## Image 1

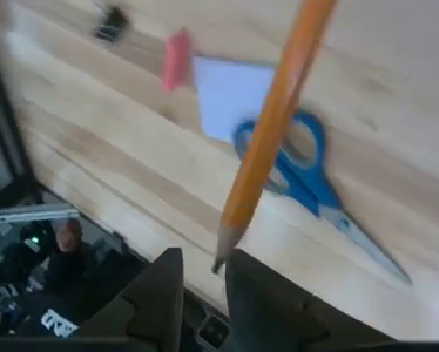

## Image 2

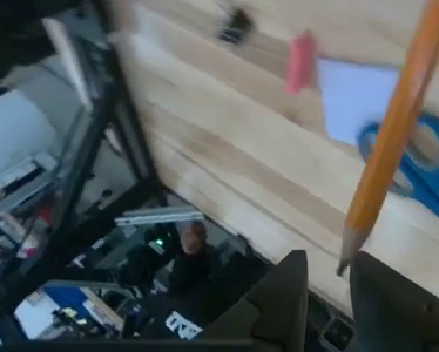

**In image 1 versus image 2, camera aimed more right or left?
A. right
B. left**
A

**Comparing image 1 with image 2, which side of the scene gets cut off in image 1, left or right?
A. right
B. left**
B

